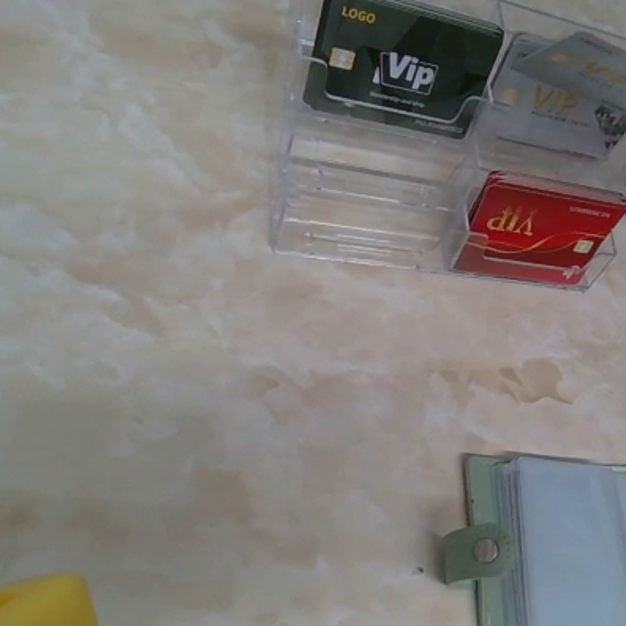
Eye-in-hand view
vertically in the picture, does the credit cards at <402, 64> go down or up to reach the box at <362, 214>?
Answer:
Down.
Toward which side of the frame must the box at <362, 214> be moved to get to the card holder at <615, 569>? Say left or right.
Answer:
Right.
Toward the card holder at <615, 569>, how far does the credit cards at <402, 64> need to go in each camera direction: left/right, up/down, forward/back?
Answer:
10.4 centimeters right, 24.5 centimeters down and 0.5 centimeters forward.
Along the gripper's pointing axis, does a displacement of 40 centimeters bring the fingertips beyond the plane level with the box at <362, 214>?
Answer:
Yes.
